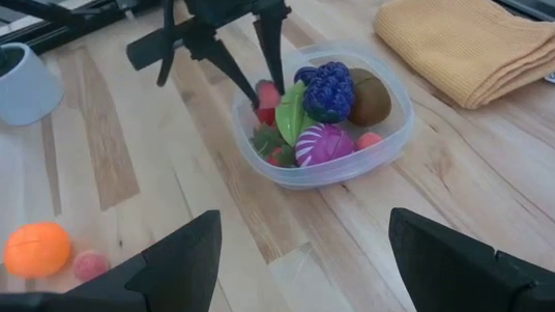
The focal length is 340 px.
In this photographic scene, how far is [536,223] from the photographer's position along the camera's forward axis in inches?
11.07

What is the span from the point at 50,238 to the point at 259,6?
0.934ft

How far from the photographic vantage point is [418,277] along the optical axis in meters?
0.088

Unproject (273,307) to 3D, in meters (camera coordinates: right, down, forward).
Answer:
(-0.003, 0.126, 0.276)

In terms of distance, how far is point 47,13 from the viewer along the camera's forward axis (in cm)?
56.7

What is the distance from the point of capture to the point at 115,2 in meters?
0.627

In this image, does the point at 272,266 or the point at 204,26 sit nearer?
the point at 204,26

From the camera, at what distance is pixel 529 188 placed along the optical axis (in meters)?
0.300

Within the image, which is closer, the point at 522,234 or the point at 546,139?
the point at 522,234

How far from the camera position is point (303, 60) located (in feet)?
1.399

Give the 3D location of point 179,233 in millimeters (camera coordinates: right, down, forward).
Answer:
(-25, 20, 86)

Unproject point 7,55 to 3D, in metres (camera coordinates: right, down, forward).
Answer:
(-0.373, -0.139, 0.462)

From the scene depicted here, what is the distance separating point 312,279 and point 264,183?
0.360 feet

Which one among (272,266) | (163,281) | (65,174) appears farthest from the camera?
(65,174)

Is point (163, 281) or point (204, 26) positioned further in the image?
point (204, 26)

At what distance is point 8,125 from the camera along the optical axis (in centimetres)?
48.9

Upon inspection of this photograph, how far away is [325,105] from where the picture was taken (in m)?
0.307

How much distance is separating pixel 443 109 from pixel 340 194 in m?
0.156

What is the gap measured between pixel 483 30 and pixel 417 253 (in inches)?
15.89

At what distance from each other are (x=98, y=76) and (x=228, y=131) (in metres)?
0.268

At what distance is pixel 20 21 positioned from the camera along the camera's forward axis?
2.260 ft

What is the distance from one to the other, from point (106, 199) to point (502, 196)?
15.84 inches

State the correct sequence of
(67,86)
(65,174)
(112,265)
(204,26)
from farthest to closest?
(67,86) > (65,174) > (112,265) > (204,26)
